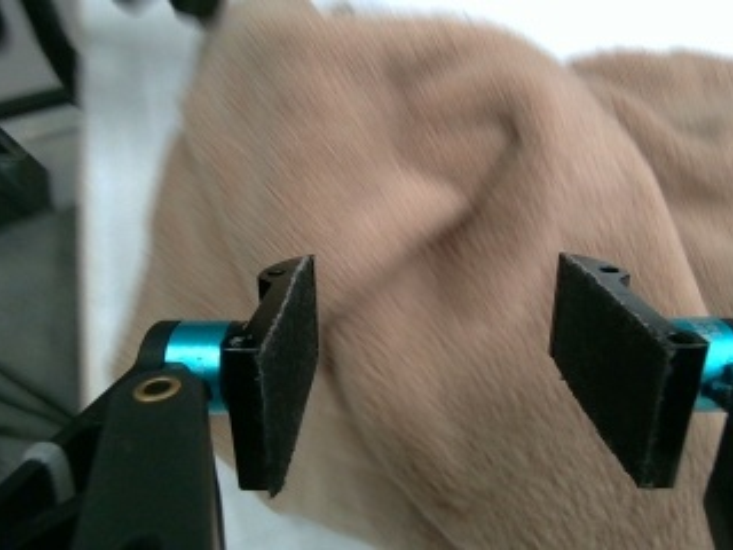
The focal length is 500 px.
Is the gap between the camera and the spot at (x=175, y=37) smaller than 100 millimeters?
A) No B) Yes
A) No
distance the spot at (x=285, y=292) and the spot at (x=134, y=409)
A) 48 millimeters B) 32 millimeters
B) 32 millimeters
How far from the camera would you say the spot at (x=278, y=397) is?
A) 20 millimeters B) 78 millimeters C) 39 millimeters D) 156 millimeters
B) 78 millimeters
